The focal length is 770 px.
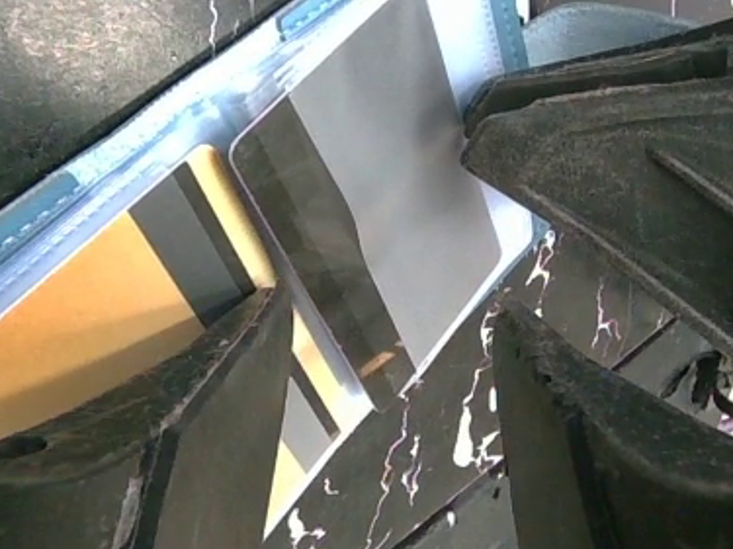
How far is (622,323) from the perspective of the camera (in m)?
0.298

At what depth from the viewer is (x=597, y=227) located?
5.95 inches

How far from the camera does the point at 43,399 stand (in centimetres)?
12.0

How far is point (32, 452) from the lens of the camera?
77mm

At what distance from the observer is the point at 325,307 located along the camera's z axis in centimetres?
16.3

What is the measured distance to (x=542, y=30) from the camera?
183 millimetres

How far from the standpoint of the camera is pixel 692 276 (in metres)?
0.152

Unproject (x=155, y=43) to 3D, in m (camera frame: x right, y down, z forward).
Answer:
(-0.033, -0.036, 0.120)

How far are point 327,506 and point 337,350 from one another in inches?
2.26

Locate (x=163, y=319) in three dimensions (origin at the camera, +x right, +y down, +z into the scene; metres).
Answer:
(-0.034, 0.007, 0.131)

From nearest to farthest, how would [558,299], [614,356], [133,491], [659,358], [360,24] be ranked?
1. [133,491]
2. [360,24]
3. [558,299]
4. [614,356]
5. [659,358]

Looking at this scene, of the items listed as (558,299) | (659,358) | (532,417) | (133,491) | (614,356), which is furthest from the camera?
(659,358)

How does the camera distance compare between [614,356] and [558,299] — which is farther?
[614,356]

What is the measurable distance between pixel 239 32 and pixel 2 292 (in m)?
0.056

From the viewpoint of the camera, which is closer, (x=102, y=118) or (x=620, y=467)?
(x=620, y=467)

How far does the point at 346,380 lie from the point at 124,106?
84 mm

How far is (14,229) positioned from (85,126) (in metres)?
0.019

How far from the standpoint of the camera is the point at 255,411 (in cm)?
11.9

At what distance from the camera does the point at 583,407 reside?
0.090 m

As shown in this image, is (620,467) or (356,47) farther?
(356,47)

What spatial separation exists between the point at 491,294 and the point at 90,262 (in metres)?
0.128

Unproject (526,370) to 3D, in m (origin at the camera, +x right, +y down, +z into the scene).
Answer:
(0.022, 0.013, 0.107)

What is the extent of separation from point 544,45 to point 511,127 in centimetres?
5.1
